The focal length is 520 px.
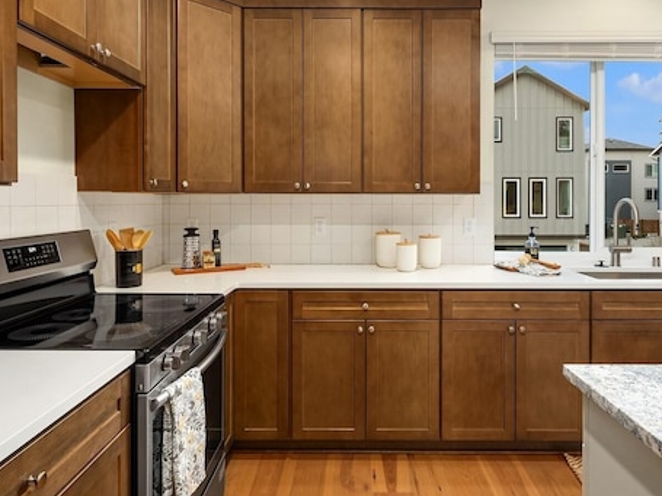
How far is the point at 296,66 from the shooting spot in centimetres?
289

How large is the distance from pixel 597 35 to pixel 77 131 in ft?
9.80

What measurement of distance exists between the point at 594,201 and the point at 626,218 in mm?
231

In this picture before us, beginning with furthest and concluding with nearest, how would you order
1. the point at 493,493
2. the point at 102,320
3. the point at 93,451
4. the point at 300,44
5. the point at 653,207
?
the point at 653,207 > the point at 300,44 > the point at 493,493 > the point at 102,320 > the point at 93,451

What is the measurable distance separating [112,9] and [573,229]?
9.60 feet

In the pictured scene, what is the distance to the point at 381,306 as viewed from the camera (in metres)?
2.66

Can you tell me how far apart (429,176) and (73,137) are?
1.80 meters

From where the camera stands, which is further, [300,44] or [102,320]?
[300,44]

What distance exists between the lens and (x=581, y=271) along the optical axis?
10.1ft

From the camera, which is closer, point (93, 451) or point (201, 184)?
point (93, 451)

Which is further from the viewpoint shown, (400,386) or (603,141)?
(603,141)

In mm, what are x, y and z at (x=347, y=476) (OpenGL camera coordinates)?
(81, -1098, -2563)

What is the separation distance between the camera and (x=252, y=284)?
266 centimetres

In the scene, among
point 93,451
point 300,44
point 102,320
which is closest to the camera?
point 93,451

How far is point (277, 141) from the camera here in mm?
2925

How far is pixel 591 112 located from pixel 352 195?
1657mm

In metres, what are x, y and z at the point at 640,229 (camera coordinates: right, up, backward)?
(2.09, 0.13, -3.40)

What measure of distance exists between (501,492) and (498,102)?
2251mm

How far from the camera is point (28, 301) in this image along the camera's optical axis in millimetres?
1897

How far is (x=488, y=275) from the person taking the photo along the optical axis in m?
2.82

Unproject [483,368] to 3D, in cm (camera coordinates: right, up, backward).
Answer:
(79, -62, -266)

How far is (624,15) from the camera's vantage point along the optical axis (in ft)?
10.1

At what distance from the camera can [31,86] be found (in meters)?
2.09
